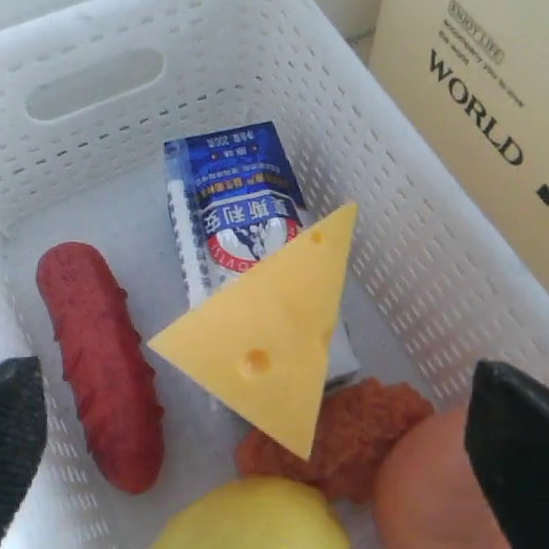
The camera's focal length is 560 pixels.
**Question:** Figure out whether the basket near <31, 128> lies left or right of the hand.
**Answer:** left

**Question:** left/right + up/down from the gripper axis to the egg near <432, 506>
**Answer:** right: 48 mm, then down: 52 mm

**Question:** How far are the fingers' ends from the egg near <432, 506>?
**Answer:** 74 mm

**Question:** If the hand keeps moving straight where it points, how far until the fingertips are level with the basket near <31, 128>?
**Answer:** 111 mm

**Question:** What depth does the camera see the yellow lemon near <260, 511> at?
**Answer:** 151 mm

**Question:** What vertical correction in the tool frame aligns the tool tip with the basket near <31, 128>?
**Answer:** up: 40 mm

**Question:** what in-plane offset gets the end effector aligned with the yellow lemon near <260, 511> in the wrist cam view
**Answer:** left: 1 mm, then down: 47 mm

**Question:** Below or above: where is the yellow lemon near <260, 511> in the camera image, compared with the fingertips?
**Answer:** below

